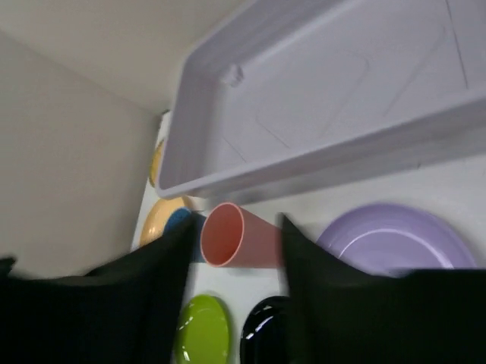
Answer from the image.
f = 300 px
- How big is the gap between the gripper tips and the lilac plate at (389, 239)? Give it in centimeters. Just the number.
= 27.8
